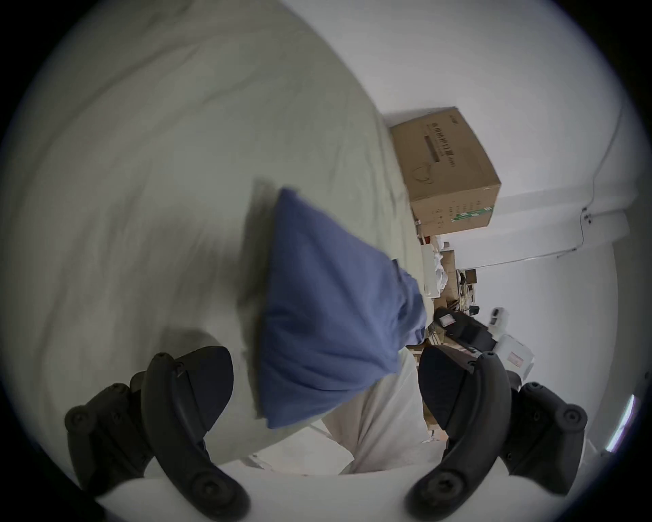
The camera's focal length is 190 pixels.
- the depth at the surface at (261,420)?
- Approximately 10 cm.
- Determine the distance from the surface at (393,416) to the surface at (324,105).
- About 63 cm.
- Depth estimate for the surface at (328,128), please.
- Around 26 cm.
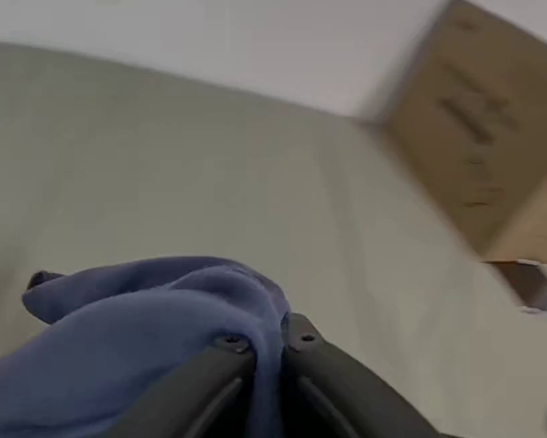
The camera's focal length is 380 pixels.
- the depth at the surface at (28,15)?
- Approximately 71 cm.
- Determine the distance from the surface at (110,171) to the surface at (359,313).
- About 45 cm.
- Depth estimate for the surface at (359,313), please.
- Around 56 cm.
